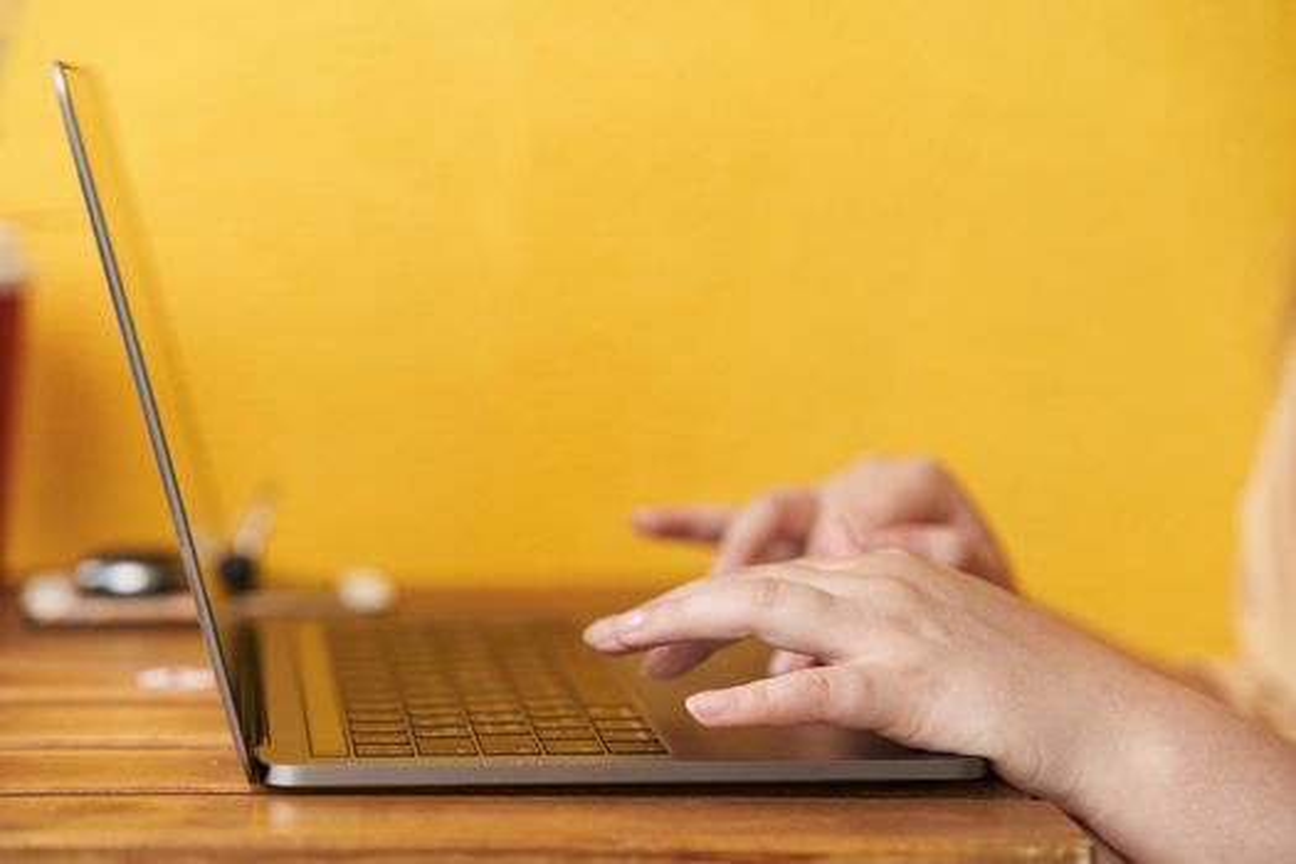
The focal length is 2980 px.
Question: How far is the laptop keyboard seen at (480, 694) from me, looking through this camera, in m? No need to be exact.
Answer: 0.88 meters

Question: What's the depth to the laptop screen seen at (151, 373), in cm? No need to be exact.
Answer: 84 centimeters

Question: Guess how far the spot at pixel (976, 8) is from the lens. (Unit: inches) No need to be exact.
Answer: 50 inches

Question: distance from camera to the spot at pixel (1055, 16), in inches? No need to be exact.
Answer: 50 inches

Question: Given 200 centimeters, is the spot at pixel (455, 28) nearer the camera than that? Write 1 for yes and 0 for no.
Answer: 1

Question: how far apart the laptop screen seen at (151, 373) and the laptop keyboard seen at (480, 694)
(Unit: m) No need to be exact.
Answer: 0.14 meters

